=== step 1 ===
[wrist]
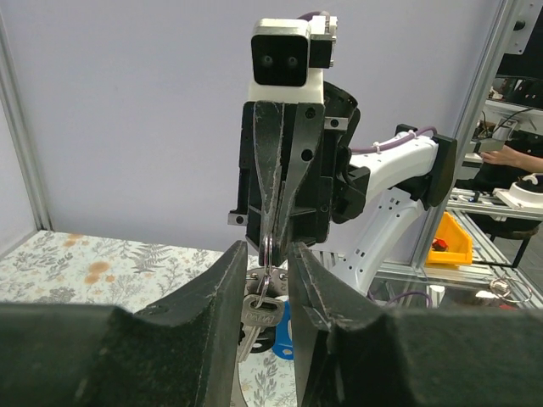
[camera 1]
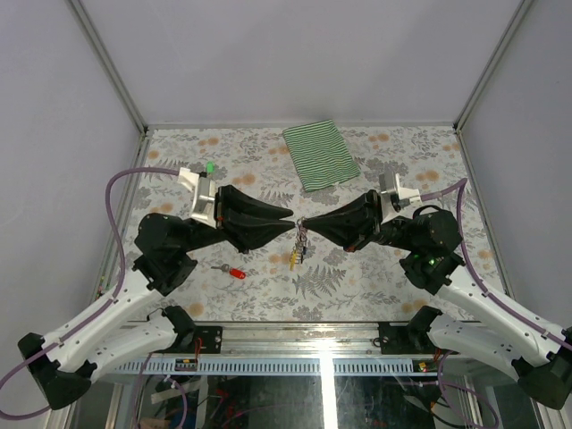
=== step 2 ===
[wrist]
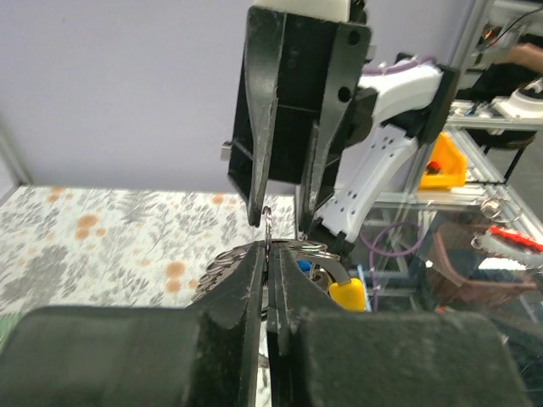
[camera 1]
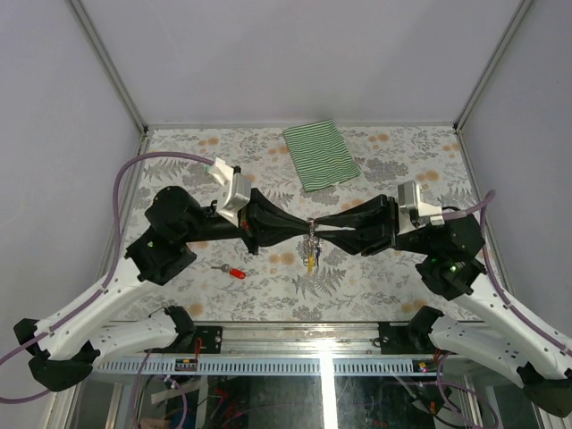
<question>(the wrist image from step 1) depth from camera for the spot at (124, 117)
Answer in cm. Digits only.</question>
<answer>77.6</answer>
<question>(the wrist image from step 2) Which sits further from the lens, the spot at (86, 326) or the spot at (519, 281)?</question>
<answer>spot at (519, 281)</answer>
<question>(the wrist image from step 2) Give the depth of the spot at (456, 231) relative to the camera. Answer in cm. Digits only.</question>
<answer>77.6</answer>
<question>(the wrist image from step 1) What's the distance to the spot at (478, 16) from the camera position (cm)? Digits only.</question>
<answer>63.2</answer>
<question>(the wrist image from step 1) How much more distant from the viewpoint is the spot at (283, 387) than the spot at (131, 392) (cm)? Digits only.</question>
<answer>50.6</answer>
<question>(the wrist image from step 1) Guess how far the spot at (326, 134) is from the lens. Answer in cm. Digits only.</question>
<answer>25.3</answer>
